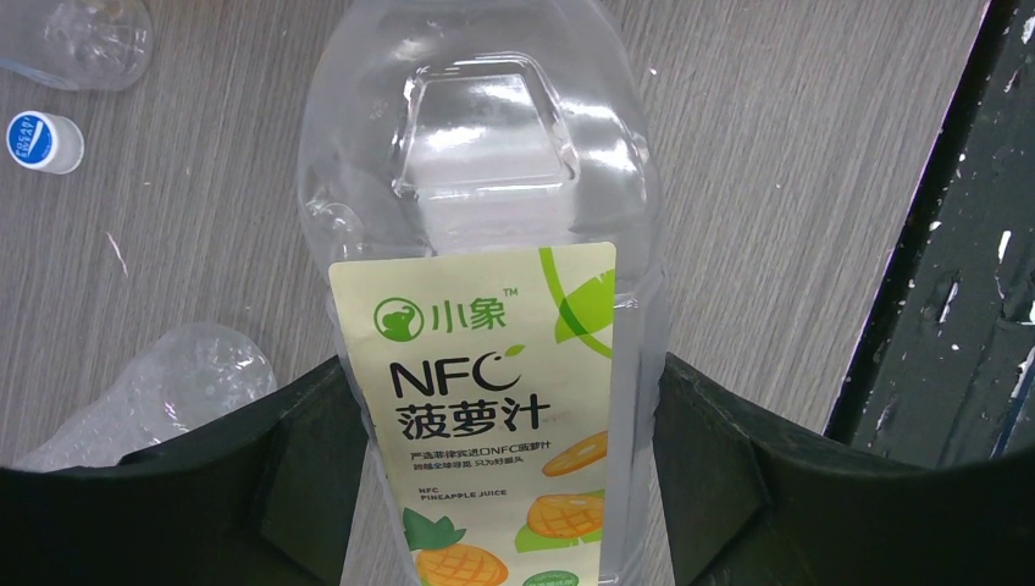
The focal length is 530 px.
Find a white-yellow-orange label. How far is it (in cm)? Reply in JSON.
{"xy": [476, 330], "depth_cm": 9.8}
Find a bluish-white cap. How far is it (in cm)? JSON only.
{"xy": [44, 137], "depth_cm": 26.6}
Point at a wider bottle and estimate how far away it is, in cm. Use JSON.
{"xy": [480, 189], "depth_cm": 9.3}
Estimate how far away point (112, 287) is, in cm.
28.4
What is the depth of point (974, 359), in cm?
23.6
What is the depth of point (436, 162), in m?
0.092
